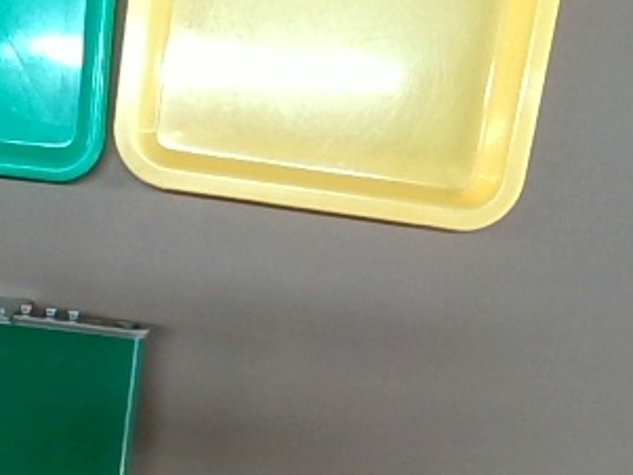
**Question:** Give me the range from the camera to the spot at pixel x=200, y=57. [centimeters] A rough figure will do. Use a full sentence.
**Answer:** The spot at pixel x=200, y=57 appears at a camera distance of 54 centimeters.

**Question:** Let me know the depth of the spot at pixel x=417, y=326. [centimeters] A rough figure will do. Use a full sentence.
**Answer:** From the viewpoint of this photo, the spot at pixel x=417, y=326 is 57 centimeters away.

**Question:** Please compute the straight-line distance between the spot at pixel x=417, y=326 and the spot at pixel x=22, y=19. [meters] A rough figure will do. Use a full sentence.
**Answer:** Measured point to point, the spot at pixel x=417, y=326 and the spot at pixel x=22, y=19 are 0.33 meters apart.

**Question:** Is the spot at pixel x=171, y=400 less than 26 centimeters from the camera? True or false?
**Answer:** False.

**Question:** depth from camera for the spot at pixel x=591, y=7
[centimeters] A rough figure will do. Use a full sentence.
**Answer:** Seen from the camera, the spot at pixel x=591, y=7 lies at a depth of 57 centimeters.

